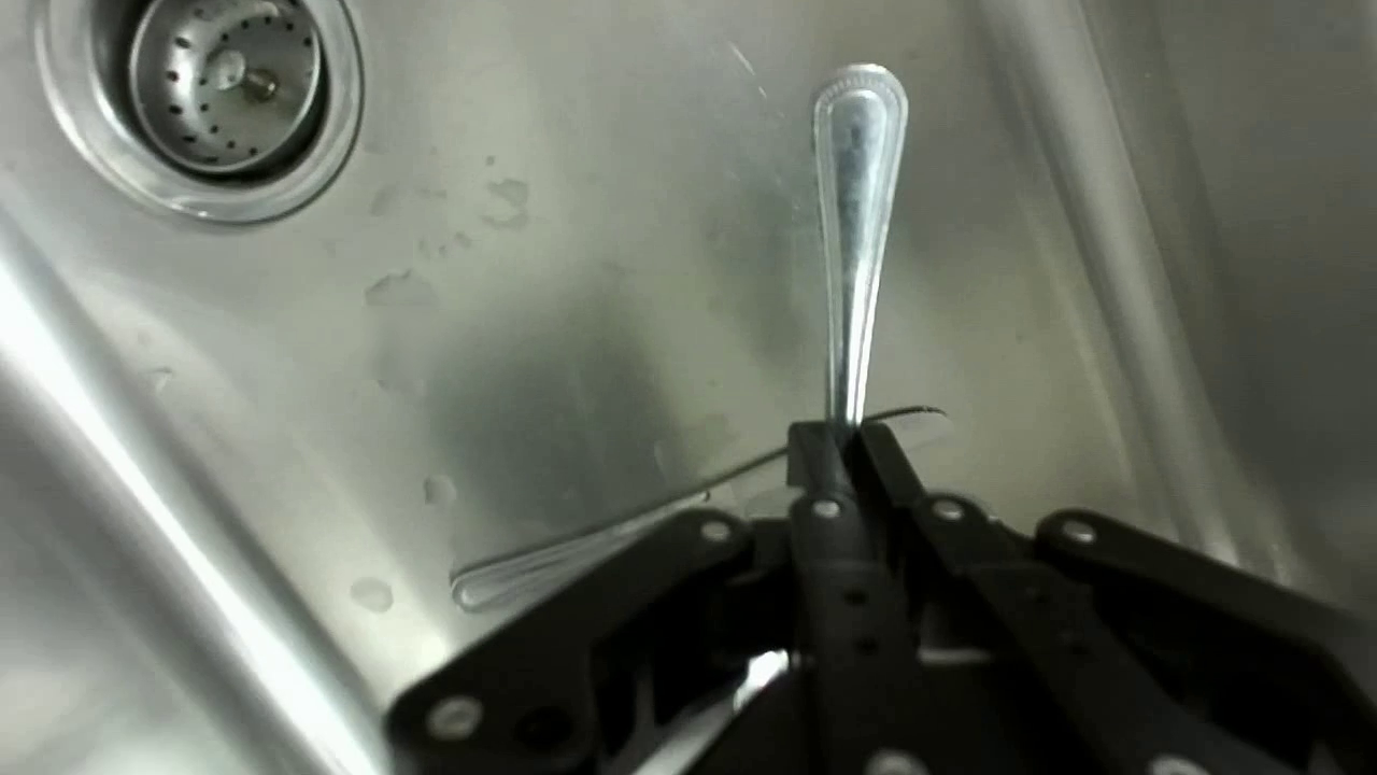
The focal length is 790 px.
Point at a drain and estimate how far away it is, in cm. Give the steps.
Position in the image: (227, 93)
Edge pixels: (130, 87), (322, 87)
Apparent size = 322 − 130 = 192 px
Actual size ≈ 7.4 cm
Distance from the camera = focal length × actual size ÷ apparent size = 790 × 7.4 ÷ 192 = 30.4 cm
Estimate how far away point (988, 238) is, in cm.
28.8
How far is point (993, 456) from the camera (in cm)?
31.5
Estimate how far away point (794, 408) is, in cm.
31.4
